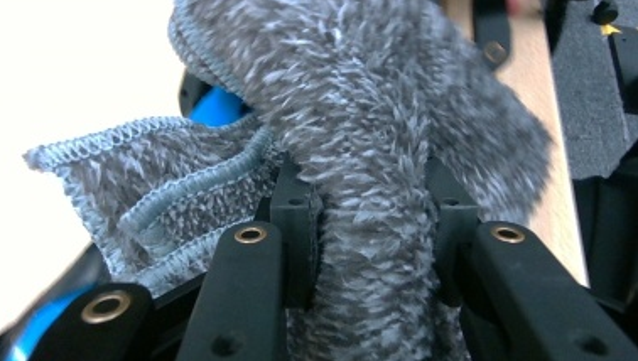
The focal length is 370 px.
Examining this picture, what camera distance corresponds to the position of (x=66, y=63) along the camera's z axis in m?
0.182

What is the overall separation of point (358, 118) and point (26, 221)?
13.8 cm

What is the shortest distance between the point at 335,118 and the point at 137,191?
58 mm

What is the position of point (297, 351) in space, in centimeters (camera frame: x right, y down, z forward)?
(-0.5, 3.9, 8.2)

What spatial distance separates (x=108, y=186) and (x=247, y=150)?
0.038 metres

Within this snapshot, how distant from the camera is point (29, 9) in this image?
19.8 centimetres

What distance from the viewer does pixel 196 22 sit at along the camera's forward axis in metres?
0.095

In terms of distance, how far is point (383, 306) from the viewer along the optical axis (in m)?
0.078

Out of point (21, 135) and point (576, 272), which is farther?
point (21, 135)

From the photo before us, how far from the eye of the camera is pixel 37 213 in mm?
146

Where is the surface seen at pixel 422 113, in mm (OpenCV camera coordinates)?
(27, -18, 96)

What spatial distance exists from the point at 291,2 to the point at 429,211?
0.060m

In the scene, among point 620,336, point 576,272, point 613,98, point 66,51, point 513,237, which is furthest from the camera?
point 613,98

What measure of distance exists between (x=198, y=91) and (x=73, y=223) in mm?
73

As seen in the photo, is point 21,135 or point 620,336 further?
point 21,135

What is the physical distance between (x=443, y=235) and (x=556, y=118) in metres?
0.126

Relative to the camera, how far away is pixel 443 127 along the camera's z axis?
0.337 feet

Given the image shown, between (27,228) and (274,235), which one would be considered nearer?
(274,235)

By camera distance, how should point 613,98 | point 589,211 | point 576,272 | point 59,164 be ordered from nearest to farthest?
point 59,164
point 576,272
point 589,211
point 613,98

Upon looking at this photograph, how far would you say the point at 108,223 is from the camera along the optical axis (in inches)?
3.86

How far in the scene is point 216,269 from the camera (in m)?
0.066

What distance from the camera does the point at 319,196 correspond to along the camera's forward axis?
8.5 centimetres

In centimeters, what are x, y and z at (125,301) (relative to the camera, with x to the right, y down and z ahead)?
(-3.2, 2.0, 6.2)
